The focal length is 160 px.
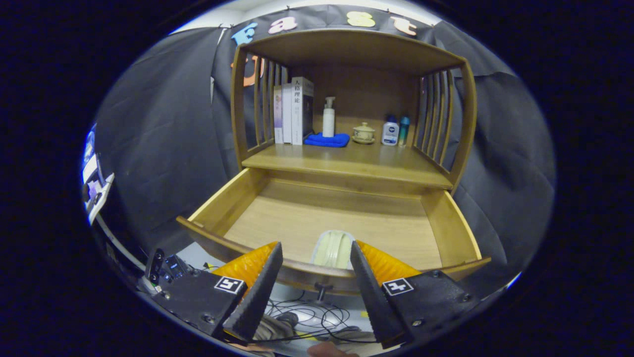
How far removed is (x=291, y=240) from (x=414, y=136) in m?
0.607

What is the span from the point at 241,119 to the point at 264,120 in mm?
121

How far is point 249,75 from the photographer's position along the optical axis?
0.712 meters

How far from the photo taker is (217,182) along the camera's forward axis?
1064 millimetres

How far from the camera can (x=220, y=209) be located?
0.906ft

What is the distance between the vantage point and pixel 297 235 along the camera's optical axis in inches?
12.22

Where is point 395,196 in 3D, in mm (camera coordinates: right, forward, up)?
(217, 434, -51)

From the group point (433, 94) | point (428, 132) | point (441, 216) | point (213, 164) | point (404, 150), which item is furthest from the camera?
point (213, 164)

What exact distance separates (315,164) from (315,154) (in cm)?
8.0

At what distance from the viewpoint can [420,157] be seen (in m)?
0.449

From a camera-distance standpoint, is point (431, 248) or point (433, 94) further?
point (433, 94)

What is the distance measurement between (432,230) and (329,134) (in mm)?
499

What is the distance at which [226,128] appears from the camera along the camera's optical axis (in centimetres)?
93.4

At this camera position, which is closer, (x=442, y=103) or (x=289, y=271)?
(x=289, y=271)

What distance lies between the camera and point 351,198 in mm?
434

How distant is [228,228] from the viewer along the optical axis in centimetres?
29.9

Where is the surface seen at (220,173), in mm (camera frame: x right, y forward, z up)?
(-783, 1061, 64)

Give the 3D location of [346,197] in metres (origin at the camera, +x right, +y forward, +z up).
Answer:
(0.070, 0.439, -0.051)

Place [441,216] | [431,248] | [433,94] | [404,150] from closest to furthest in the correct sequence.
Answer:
[431,248] → [441,216] → [433,94] → [404,150]

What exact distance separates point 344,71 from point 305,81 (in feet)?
0.622

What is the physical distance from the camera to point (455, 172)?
0.884ft

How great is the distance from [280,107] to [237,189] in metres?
0.323

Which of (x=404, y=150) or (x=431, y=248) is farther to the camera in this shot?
(x=404, y=150)
